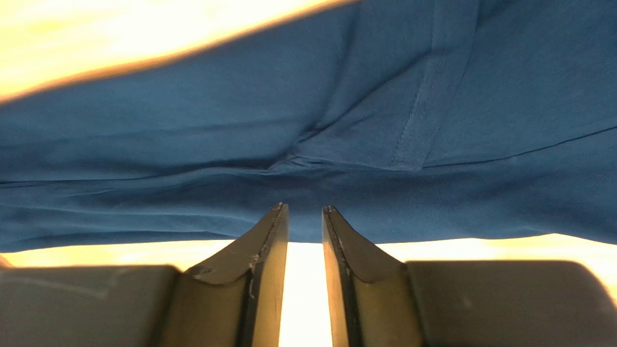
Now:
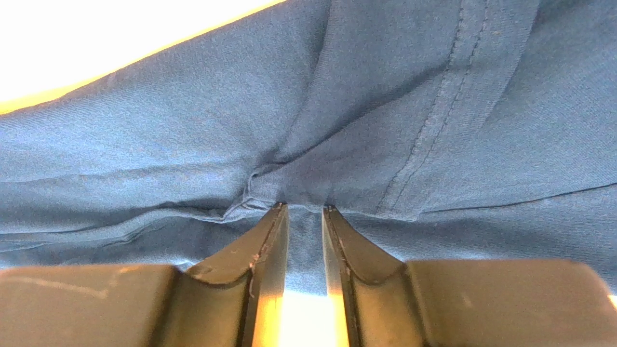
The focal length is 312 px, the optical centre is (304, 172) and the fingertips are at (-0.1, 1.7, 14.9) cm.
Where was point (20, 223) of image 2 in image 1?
[94, 170]
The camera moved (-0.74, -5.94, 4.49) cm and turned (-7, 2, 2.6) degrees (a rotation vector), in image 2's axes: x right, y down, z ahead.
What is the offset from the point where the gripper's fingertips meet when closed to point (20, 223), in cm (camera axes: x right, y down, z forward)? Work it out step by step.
Match in image 1: (94, 170)
Lens distortion: small
Corrected for the turn = (94, 170) rotated by (7, -2, -2.6) degrees = (76, 141)
Disparity in y = 141 - 223 = -82 px
Pixels from centre = 141 - 172 = -31 px
Depth = (focal length * move down - pixels from centre * move ahead) / disparity = (312 * (-5.94) - (-31) * 4.49) / (-82) = (-1853.28 - (-139.19)) / (-82) = -1714.09 / (-82) = 20.9 cm
Right of the camera ~ -19.3 cm
Down from the camera ~ 3.4 cm
From the fingertips = (right, down, depth) - fingertips = (-19.3, 3.4, 20.9) - (-0.1, 1.7, 14.9) = (-19.2, 1.7, 6.0) cm
If I closed now, would that point be between the fingertips? no
